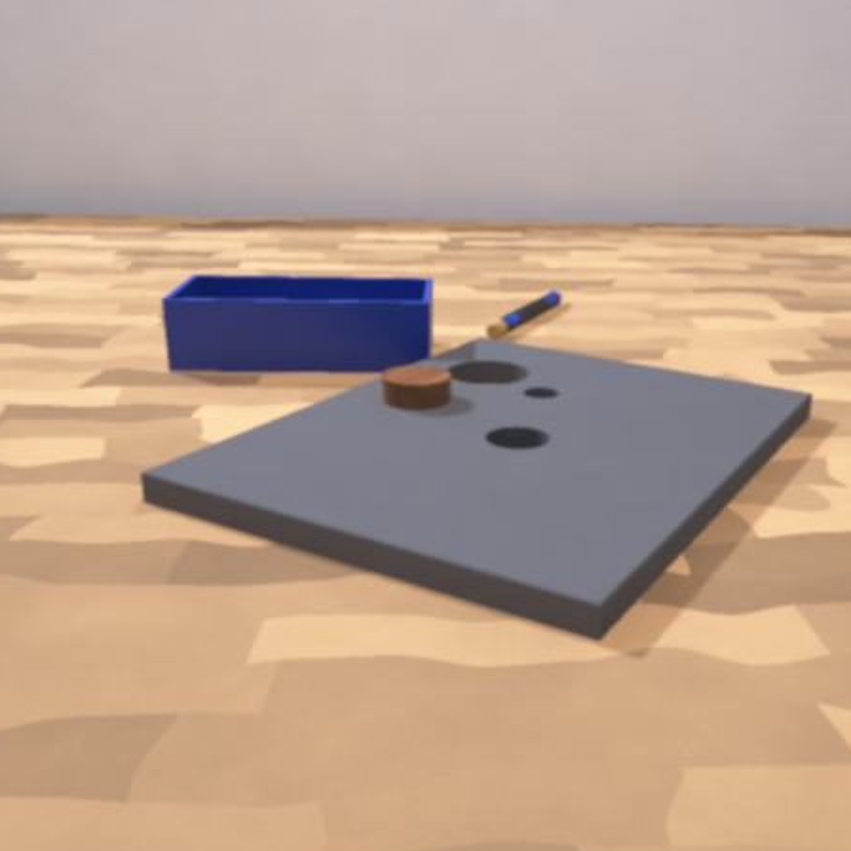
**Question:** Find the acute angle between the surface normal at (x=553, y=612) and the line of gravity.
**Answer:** 90 degrees

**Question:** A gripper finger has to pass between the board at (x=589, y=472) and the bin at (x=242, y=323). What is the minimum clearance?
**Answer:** 0.004 meters

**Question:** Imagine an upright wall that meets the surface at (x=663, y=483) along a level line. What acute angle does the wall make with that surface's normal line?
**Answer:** 0 degrees

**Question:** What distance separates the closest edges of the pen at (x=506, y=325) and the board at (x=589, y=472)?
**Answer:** 0.029 meters

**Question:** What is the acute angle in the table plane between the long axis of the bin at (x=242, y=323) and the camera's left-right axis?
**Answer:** 2 degrees

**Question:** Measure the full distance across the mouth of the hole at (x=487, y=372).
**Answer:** 0.030 meters

